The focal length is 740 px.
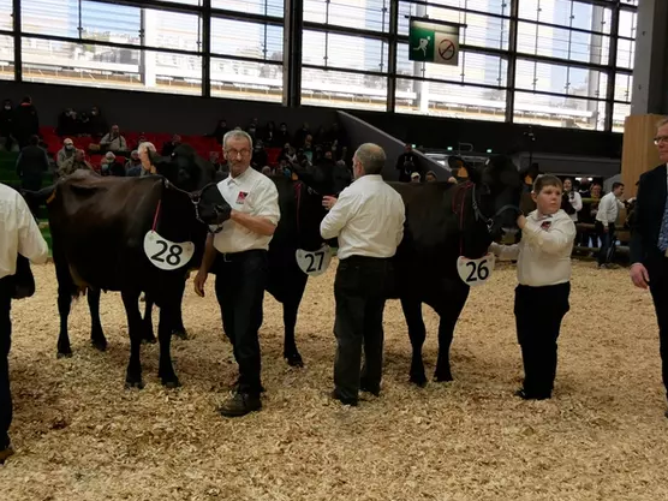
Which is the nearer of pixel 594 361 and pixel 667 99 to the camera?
pixel 594 361

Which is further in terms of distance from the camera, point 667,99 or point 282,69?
point 282,69

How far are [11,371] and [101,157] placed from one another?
12.5 meters

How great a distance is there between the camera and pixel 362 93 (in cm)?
2377

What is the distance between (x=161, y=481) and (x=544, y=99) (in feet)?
84.5

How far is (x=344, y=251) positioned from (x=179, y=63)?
18.0 m

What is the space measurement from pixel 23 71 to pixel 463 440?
724 inches

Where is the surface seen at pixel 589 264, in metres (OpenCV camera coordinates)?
(4.76, 0.27, 13.74)

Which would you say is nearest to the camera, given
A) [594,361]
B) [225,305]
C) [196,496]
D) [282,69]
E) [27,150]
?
[196,496]

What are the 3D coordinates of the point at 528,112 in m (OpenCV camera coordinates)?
(6.97, -4.96, 26.72)

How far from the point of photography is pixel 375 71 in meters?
23.9

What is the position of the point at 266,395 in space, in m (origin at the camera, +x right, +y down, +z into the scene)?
(-0.45, 0.96, 4.87)

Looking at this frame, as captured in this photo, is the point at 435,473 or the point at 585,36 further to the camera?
the point at 585,36

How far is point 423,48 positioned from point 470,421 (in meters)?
17.9

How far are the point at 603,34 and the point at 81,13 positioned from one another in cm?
1860

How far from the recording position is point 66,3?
1965cm

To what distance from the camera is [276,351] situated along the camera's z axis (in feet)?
20.0

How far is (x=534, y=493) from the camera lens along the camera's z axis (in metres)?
3.52

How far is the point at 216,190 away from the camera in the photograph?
4.40m

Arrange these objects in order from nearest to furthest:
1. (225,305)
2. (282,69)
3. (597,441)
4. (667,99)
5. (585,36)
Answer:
(597,441) < (225,305) < (667,99) < (282,69) < (585,36)

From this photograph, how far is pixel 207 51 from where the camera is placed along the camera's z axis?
838 inches

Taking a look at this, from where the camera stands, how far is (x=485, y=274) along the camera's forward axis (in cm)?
502

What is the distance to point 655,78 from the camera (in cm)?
1828
